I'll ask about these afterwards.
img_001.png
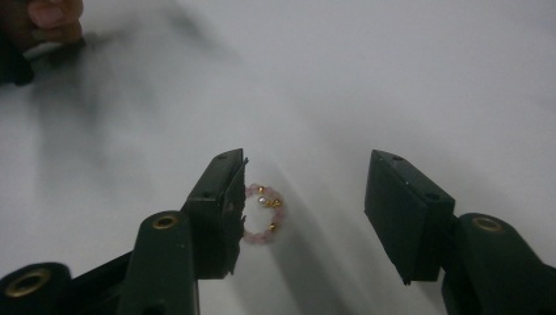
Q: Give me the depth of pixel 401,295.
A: It's roughly 0.106 meters from the lens.
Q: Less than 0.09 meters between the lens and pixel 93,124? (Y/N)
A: N.
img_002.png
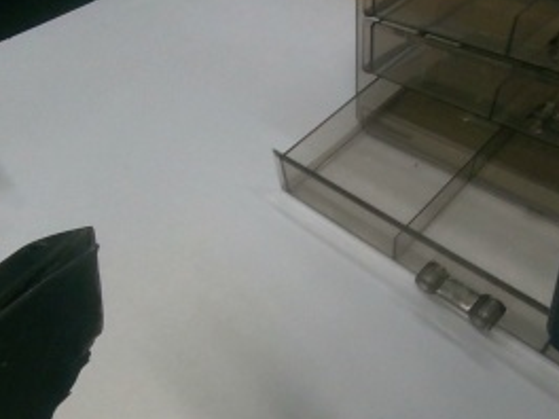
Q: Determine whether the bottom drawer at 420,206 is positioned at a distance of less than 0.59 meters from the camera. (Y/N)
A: Y.
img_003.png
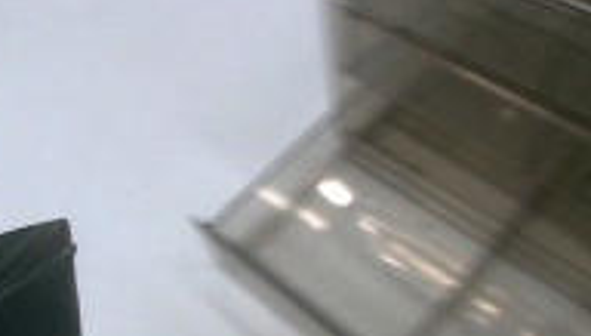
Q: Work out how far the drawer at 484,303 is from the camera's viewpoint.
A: Roughly 0.219 meters.
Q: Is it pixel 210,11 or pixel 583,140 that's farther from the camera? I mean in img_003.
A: That's pixel 210,11.
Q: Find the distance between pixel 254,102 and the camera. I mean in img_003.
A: The depth is 0.297 meters.
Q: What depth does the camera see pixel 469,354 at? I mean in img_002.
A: Roughly 0.186 meters from the viewpoint.
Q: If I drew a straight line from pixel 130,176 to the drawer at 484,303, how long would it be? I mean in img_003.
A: About 0.150 meters apart.
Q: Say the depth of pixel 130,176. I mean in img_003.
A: It's about 0.280 meters away.
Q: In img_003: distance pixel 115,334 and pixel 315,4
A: 0.188 meters
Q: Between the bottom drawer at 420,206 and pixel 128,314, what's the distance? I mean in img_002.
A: That's roughly 0.158 meters.
